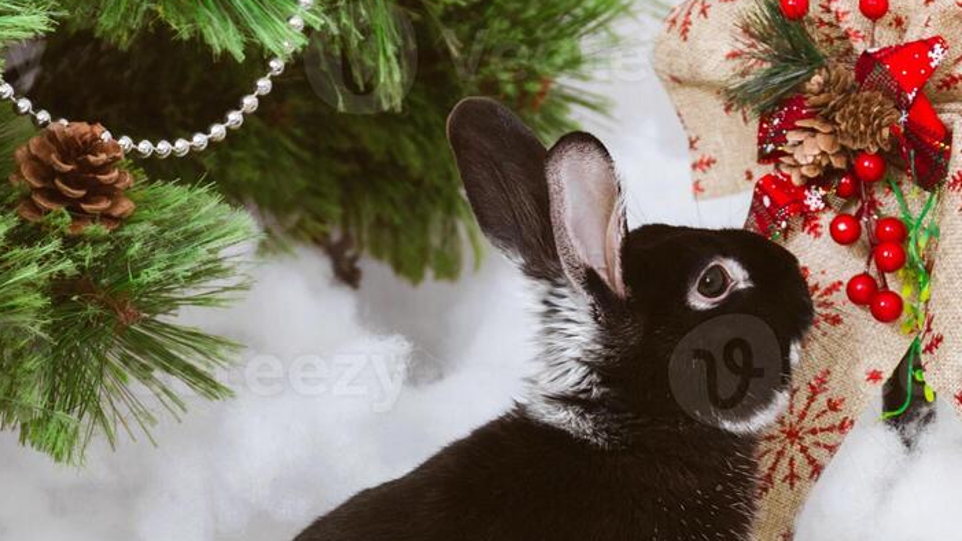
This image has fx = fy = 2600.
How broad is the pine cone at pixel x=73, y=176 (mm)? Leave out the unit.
41
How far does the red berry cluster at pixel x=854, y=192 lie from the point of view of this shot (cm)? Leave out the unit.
84.5
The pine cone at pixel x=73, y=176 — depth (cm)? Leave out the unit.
82.8
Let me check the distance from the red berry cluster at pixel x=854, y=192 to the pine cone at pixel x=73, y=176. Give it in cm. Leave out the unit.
25.2
